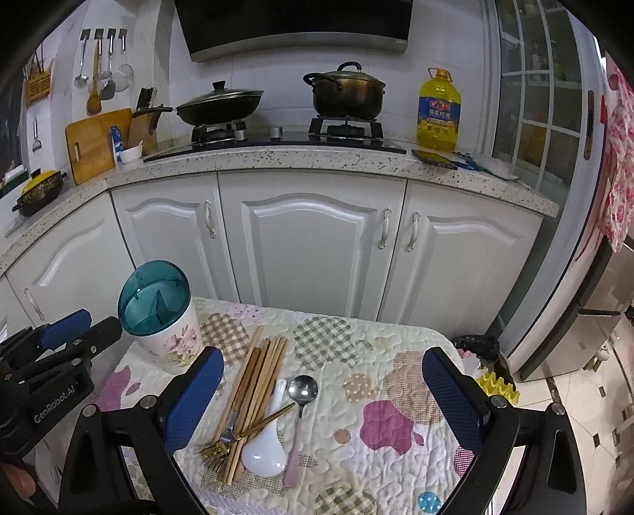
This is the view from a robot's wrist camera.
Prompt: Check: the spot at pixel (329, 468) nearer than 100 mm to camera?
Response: no

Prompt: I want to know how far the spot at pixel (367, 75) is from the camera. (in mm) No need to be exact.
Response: 504 mm

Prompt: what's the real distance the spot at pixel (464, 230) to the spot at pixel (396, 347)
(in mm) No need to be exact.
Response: 366 mm

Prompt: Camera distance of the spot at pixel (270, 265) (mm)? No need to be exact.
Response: 665 mm

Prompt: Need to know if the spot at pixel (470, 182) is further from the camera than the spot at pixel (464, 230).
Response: no

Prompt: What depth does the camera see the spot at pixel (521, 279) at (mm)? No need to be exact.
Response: 595 mm

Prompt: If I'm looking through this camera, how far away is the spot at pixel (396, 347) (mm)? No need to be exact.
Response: 380 mm

